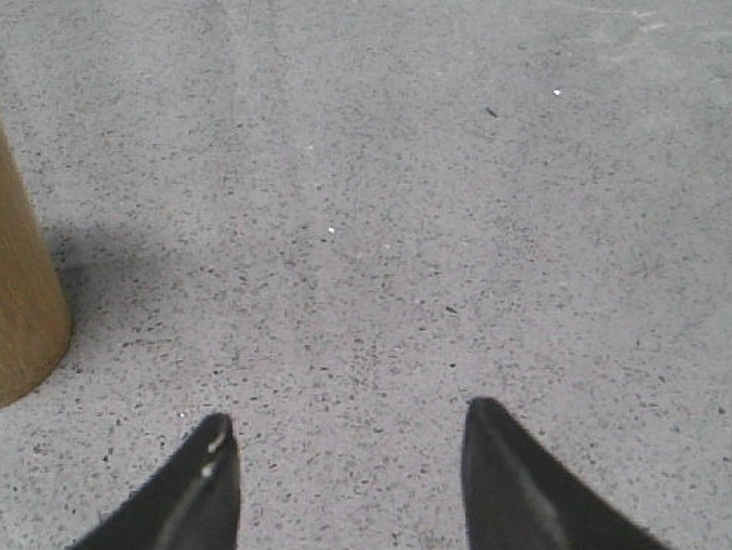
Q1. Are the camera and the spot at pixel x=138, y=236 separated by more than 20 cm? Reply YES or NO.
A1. YES

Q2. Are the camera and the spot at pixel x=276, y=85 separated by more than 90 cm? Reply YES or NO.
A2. NO

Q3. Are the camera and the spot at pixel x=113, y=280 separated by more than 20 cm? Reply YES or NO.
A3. YES

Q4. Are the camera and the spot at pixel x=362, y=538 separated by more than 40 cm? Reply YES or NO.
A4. NO

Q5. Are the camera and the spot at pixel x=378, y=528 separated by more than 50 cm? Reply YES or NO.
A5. NO

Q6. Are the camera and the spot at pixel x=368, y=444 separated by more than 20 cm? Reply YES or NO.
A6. YES

